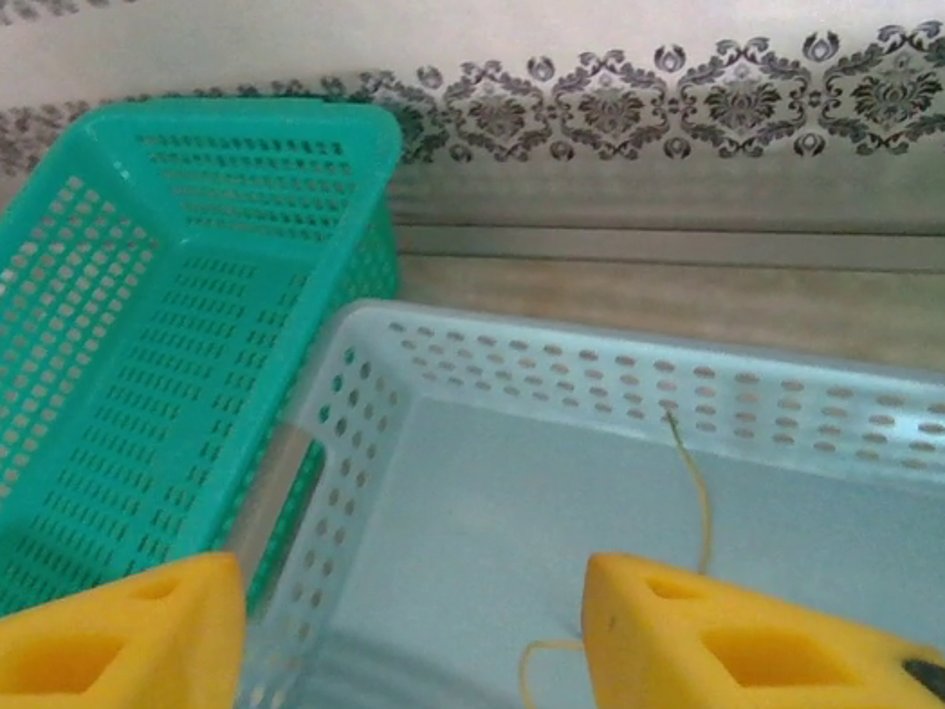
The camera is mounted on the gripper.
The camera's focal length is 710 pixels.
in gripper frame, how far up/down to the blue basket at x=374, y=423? down 12.6 centimeters
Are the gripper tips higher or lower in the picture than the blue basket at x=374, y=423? lower
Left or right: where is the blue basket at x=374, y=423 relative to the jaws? left
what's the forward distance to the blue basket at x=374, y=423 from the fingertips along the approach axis 22.7 centimeters
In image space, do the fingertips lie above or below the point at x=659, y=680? above
